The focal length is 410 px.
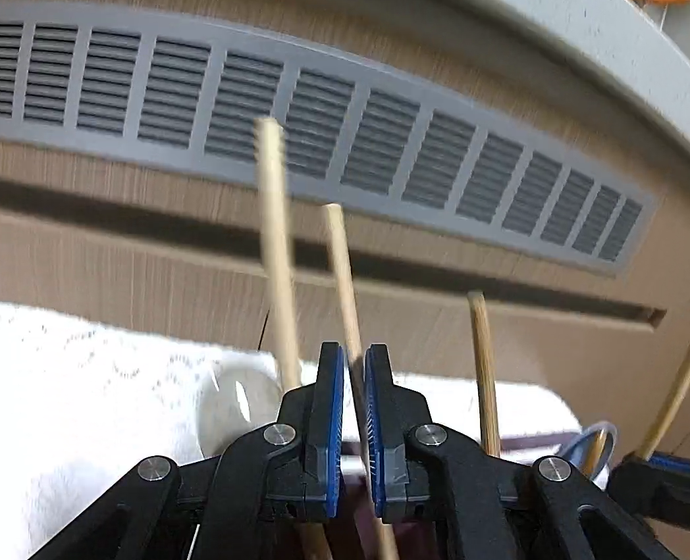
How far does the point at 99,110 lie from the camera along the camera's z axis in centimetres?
17.3

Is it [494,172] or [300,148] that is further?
[494,172]

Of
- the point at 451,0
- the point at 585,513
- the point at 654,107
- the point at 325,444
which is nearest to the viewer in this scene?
the point at 585,513

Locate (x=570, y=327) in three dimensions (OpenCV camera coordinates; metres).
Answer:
(0.211, 0.048, 0.338)

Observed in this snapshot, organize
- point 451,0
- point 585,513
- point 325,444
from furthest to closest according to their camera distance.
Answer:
point 451,0, point 325,444, point 585,513

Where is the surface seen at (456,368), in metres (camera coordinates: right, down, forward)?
(0.094, 0.076, 0.331)

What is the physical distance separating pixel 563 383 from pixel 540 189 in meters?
0.25

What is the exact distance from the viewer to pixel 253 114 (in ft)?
0.63

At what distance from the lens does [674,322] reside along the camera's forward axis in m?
0.39

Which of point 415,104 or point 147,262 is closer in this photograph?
point 415,104

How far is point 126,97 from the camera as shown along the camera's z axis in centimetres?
17.4

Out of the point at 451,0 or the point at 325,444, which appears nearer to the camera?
the point at 325,444

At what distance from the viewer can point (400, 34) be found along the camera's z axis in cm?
18.1

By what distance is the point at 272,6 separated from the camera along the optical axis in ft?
0.53

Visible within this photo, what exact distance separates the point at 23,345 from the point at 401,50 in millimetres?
303

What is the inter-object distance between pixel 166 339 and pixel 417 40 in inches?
9.58

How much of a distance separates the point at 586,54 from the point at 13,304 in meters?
0.41

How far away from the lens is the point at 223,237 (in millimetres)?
240

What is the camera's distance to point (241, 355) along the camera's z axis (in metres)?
0.27

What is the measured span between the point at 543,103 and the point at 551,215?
0.08m

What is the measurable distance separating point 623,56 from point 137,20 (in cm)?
27.6

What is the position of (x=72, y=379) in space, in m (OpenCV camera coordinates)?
(-0.176, 0.068, 0.214)

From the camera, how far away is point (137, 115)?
0.590ft
